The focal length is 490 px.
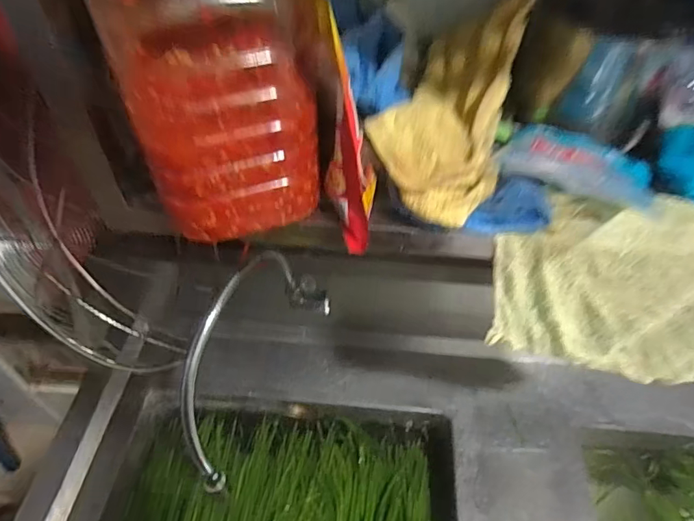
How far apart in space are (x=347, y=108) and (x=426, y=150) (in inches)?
2.84

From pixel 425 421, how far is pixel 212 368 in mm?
386

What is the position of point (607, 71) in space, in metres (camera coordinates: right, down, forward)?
(0.218, -0.158, 0.402)

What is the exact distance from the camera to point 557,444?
0.759m

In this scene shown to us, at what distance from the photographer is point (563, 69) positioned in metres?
0.422

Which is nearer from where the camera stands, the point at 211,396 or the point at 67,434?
the point at 67,434

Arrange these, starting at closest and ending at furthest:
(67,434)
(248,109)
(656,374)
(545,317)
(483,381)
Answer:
1. (248,109)
2. (545,317)
3. (656,374)
4. (67,434)
5. (483,381)

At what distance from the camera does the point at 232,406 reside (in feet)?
2.791

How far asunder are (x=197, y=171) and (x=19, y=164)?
278mm

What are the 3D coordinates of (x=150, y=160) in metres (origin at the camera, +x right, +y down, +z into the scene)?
(-0.131, -0.067, 0.326)

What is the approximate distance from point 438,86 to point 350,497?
643 mm

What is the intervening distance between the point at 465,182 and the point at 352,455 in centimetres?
62.6

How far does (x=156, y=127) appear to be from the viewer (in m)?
0.309

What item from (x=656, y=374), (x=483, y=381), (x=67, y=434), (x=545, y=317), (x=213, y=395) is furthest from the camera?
(x=483, y=381)

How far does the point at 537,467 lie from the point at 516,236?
0.522 meters

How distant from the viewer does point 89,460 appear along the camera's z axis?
72.4 cm

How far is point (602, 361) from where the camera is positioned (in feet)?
1.533

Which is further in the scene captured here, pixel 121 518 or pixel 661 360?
pixel 121 518

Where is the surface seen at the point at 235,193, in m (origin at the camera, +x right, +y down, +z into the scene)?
(-0.077, -0.046, 0.334)

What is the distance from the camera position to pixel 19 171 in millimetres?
479

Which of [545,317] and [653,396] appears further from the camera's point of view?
[653,396]

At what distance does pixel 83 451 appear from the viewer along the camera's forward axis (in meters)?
0.725

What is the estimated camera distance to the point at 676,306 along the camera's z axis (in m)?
0.398
